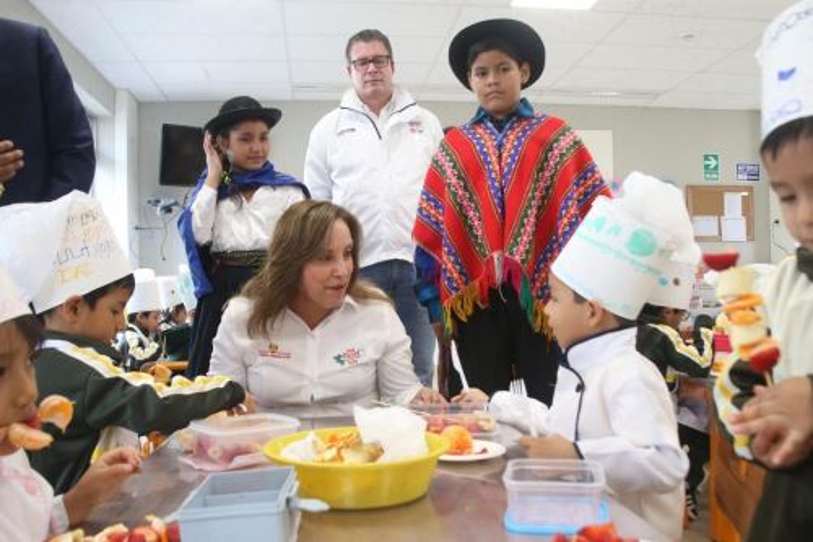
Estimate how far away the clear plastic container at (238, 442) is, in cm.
132.4
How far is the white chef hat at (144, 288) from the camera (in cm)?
536.5
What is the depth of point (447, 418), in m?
1.507
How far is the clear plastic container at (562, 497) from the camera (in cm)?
93.0
